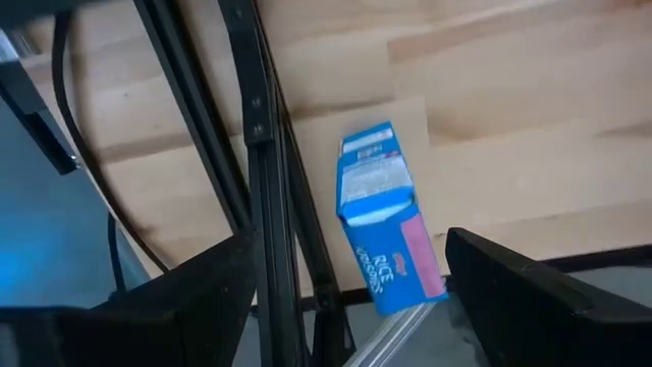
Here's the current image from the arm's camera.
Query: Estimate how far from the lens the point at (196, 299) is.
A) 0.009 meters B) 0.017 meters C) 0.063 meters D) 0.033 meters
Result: C) 0.063 meters
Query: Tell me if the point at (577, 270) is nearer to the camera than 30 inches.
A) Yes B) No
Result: A) Yes
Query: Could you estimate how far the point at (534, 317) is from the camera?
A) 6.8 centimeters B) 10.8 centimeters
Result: A) 6.8 centimeters
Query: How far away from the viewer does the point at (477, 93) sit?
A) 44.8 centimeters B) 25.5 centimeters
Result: B) 25.5 centimeters
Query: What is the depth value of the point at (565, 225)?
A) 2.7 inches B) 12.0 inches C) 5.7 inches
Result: B) 12.0 inches
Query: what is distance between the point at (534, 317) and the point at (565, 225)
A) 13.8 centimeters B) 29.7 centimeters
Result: B) 29.7 centimeters
